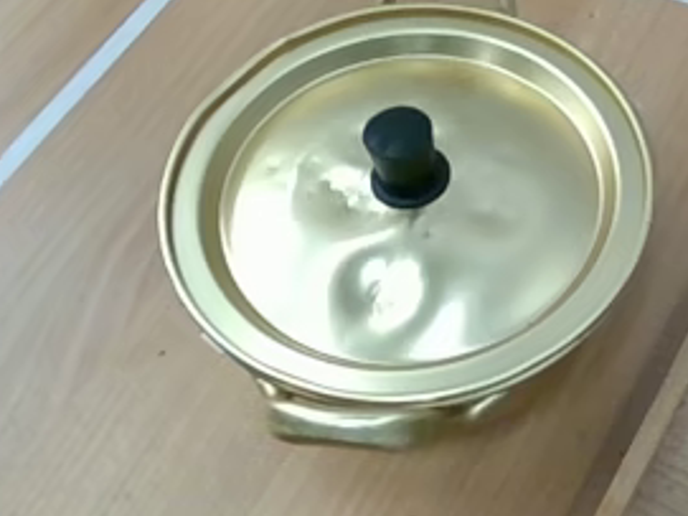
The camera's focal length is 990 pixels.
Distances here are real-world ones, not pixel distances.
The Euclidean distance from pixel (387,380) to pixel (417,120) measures 3.4 inches.
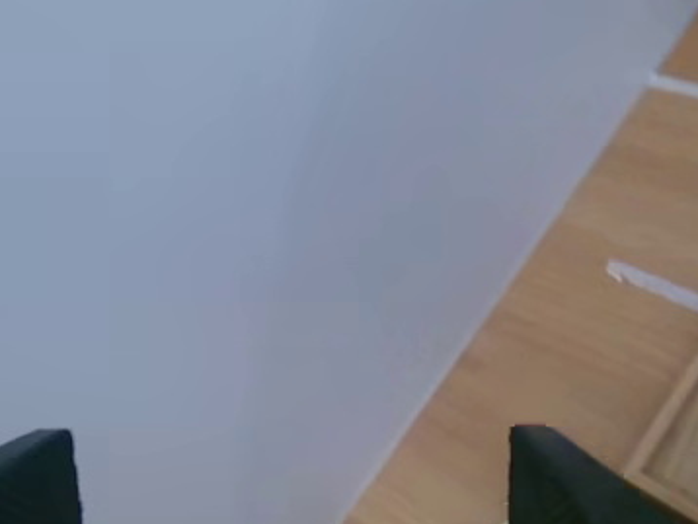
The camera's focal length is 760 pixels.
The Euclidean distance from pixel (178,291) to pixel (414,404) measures 7.5 inches.
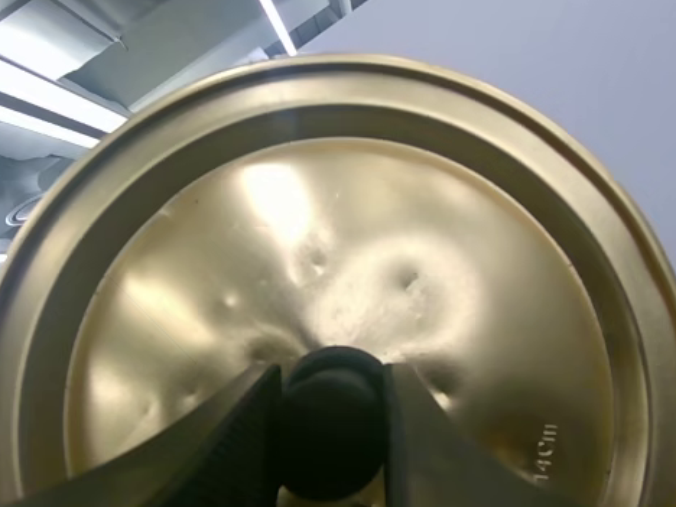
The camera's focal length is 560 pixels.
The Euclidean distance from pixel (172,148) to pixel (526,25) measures 9.7 inches.
